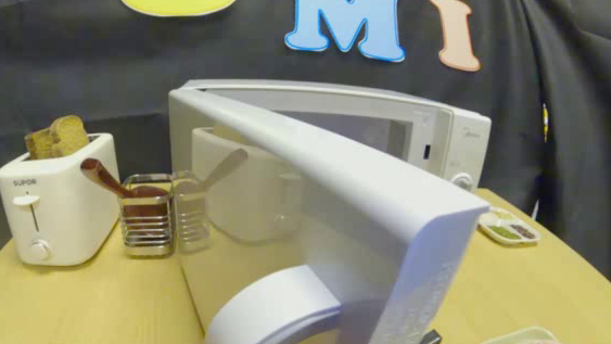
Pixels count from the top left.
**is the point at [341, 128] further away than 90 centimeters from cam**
No

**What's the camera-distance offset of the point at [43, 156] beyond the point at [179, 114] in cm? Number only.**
10.2

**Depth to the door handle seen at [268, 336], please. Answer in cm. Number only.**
8.7

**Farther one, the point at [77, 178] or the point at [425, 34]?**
point at [425, 34]

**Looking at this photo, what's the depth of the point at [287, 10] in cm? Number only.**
87.7

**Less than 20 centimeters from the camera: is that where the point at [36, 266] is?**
No

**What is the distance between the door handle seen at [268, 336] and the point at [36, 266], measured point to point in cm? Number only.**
50.7

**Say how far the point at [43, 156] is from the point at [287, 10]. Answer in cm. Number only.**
75.4

